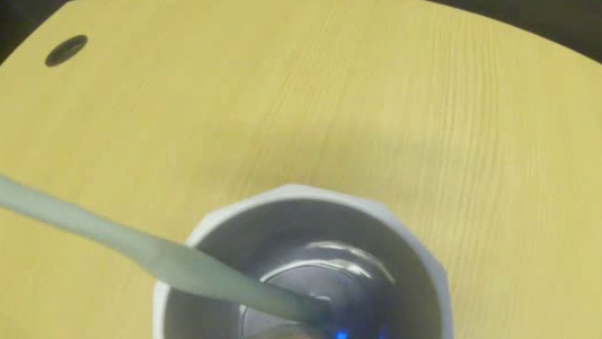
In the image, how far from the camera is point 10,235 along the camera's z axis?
196mm

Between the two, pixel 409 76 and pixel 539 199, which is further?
pixel 409 76

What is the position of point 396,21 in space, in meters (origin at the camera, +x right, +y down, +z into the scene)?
(0.080, -0.151, 0.285)

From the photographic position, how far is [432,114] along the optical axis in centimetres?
22.4

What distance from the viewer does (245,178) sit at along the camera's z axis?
0.204 meters

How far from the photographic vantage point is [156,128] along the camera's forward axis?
23.0 cm

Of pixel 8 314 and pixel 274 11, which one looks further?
pixel 274 11

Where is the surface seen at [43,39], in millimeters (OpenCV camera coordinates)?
(-311, -214, 344)

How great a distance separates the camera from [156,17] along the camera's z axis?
0.318 meters

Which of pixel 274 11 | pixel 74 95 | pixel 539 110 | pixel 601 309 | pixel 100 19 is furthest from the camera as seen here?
pixel 100 19

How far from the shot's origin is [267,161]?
0.209m

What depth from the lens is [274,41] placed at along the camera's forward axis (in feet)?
0.894

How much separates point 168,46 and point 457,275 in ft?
0.951

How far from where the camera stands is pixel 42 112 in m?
0.261

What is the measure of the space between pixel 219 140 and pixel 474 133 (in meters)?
0.160

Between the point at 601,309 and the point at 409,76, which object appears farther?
the point at 409,76

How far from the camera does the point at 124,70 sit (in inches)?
10.72

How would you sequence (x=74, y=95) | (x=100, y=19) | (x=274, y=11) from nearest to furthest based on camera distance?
(x=74, y=95), (x=274, y=11), (x=100, y=19)

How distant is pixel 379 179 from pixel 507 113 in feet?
0.390

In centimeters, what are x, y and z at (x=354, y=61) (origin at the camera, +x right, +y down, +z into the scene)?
(3.8, -9.2, 25.4)

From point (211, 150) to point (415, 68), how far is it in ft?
0.517

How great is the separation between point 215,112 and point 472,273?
19.0 cm

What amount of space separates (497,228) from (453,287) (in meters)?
0.048
